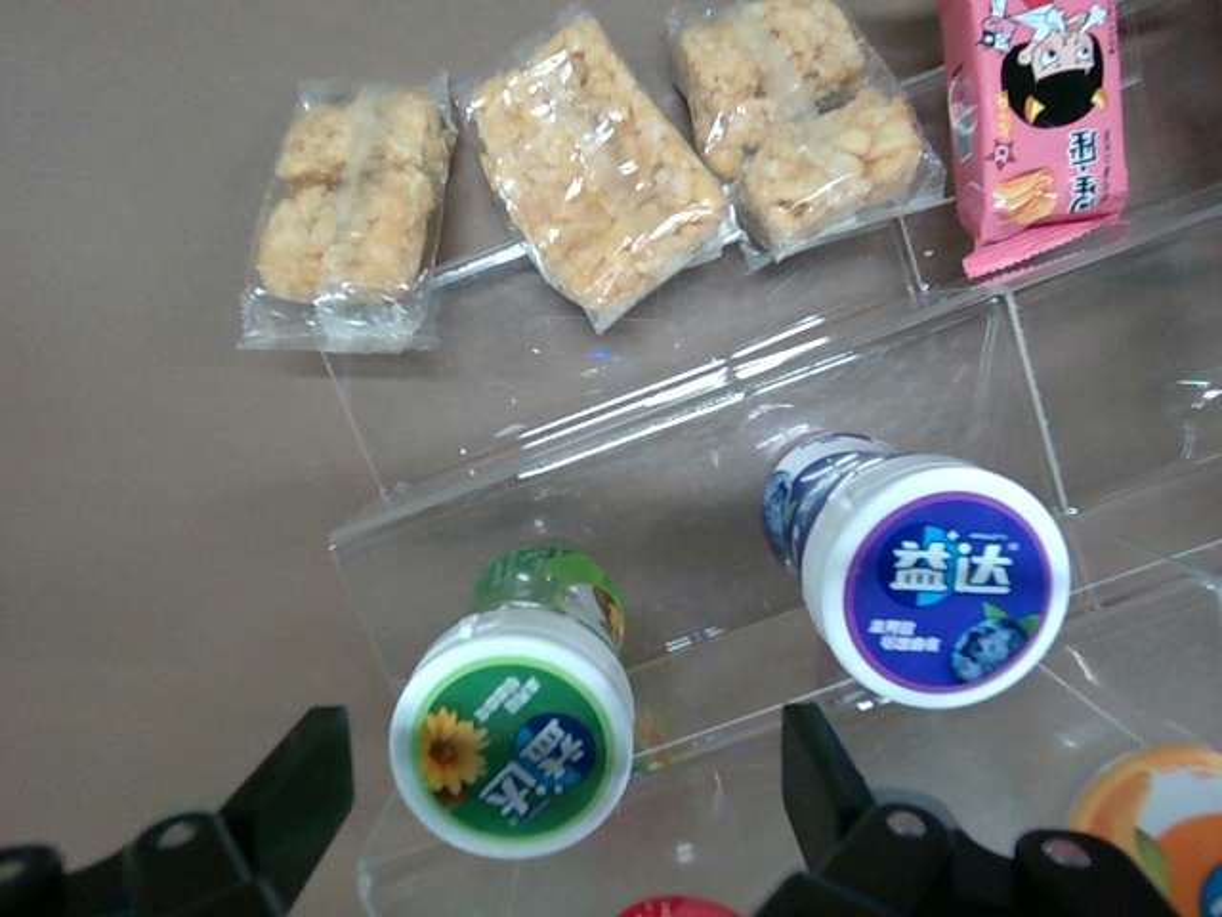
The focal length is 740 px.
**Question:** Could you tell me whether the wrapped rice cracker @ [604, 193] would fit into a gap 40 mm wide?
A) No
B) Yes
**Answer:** A

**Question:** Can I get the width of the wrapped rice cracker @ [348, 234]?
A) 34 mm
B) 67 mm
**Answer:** B

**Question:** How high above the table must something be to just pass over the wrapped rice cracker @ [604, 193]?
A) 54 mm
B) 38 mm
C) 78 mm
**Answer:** A

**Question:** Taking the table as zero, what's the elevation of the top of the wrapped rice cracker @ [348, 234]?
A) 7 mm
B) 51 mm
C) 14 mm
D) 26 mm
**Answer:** B

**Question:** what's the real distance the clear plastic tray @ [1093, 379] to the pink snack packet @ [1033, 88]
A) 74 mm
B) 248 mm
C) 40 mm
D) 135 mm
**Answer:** D

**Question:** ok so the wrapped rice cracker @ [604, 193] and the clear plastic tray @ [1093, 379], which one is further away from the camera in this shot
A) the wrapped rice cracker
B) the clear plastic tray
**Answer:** B

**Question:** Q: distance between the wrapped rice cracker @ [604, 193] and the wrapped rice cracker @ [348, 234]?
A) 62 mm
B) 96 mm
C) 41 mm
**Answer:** B

